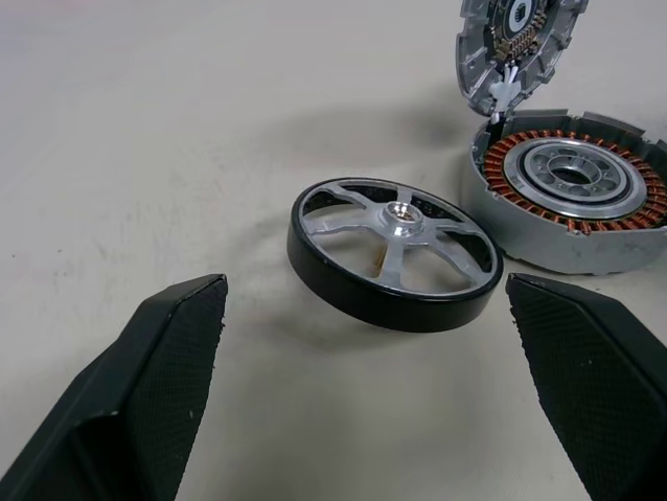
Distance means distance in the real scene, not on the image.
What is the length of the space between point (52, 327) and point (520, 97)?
0.242 m

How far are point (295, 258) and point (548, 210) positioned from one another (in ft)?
0.358

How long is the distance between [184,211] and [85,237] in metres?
0.046

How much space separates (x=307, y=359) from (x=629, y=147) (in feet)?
0.622

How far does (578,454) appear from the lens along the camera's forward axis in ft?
0.244

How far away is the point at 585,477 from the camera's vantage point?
72 mm

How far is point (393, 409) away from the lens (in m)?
0.128

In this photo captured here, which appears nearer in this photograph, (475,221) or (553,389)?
(553,389)

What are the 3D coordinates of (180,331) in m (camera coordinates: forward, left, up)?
(0.073, 0.028, -0.015)

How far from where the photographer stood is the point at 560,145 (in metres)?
0.198

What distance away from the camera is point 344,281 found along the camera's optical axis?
5.06 inches

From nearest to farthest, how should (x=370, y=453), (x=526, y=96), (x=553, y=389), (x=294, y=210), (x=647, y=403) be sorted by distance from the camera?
(x=647, y=403) → (x=553, y=389) → (x=370, y=453) → (x=294, y=210) → (x=526, y=96)

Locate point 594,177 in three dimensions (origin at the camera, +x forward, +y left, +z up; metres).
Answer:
(0.184, -0.119, 0.034)

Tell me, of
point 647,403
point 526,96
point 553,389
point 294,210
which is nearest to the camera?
point 647,403

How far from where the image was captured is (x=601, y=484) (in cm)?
6.8

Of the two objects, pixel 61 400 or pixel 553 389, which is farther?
pixel 553 389

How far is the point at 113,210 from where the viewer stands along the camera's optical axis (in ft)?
0.657

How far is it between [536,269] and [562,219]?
2.6 centimetres

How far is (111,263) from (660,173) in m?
0.254

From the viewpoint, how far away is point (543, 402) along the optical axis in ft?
0.287

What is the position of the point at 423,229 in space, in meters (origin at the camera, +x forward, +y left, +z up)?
(0.156, -0.035, 0.008)

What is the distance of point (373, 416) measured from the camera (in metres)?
0.127

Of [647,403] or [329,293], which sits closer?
[647,403]
